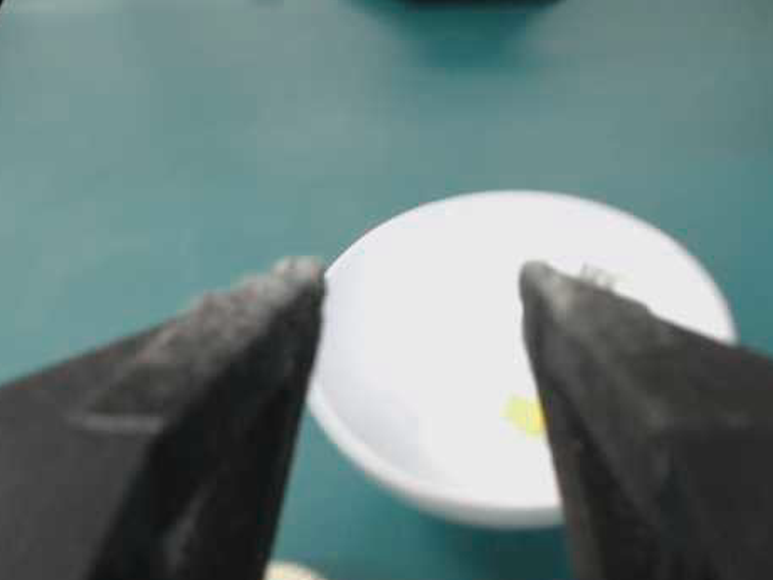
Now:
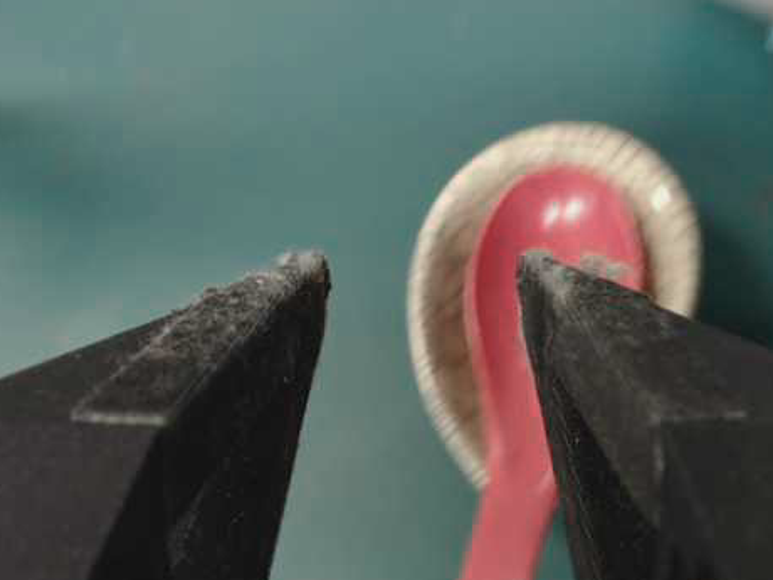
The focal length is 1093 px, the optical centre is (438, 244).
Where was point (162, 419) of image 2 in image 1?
on the gripper
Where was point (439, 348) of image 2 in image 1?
out of view
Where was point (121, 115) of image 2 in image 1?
out of view
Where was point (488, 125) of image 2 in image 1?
hidden
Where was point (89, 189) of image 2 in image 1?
out of view
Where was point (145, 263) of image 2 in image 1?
out of view
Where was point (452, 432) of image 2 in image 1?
out of view
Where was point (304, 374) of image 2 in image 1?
on the gripper
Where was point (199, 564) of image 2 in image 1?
on the gripper
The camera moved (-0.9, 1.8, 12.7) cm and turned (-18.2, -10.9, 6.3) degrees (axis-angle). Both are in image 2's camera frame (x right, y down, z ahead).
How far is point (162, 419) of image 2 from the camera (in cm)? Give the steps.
In image 1: it moves with the camera, so can't triangulate
Estimated depth ≈ 9.1 cm
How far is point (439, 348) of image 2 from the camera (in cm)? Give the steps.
In image 1: out of view, so can't triangulate
Estimated depth ≈ 24.2 cm
